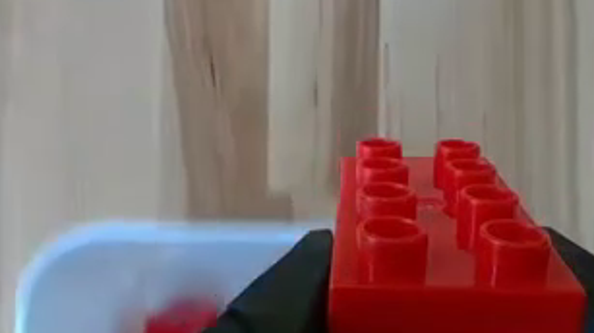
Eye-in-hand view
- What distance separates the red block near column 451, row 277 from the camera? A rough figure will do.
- 8 cm
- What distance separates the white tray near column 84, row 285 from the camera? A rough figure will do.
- 21 cm
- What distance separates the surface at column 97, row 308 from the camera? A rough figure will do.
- 23 cm
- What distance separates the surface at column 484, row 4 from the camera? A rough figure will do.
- 25 cm
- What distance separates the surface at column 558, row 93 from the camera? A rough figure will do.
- 24 cm
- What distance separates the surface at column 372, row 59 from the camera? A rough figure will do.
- 25 cm
